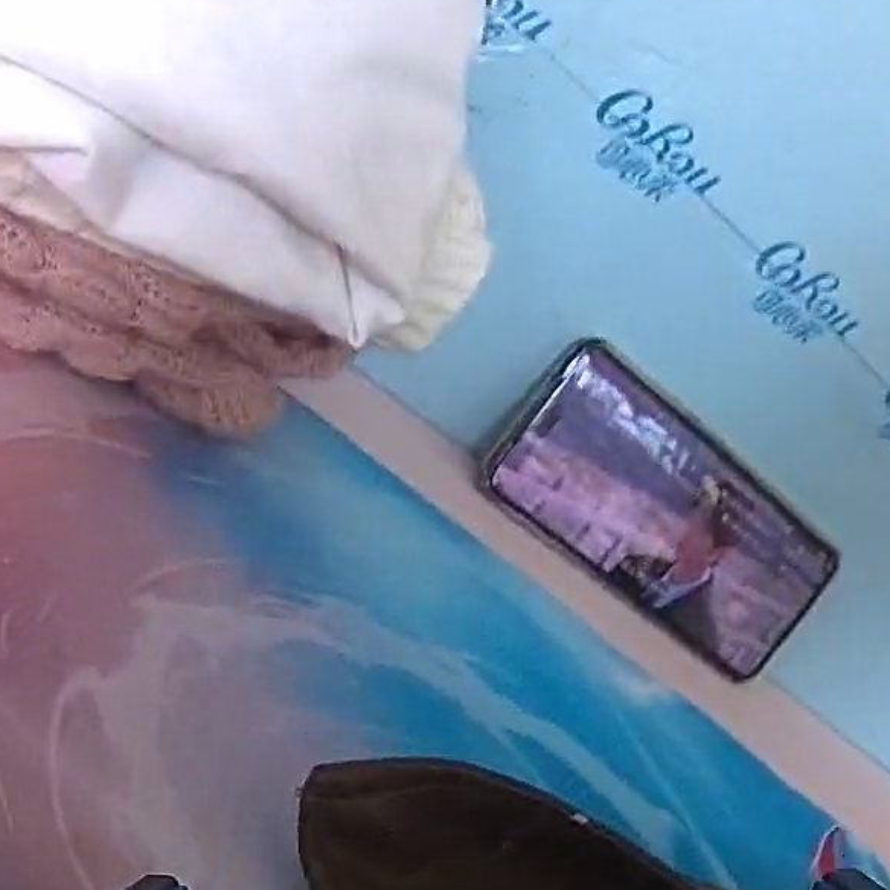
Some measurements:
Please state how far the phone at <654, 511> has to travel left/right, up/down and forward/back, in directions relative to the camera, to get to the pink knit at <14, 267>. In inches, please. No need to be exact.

7 inches left, 1 inch up, 9 inches back

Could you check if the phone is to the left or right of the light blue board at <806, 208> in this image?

left

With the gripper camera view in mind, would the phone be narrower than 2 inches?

no

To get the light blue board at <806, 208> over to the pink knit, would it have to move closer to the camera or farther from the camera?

closer

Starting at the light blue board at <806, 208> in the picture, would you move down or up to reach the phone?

down

